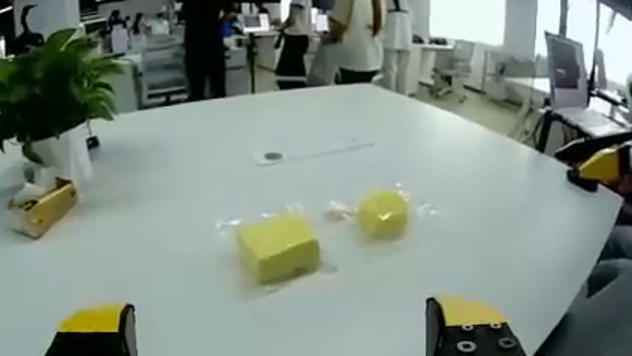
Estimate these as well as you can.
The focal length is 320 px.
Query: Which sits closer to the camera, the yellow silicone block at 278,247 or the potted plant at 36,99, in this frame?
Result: Should be the yellow silicone block.
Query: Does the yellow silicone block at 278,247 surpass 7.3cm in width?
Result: Yep
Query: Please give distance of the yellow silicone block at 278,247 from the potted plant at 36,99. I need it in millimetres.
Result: Around 495mm.
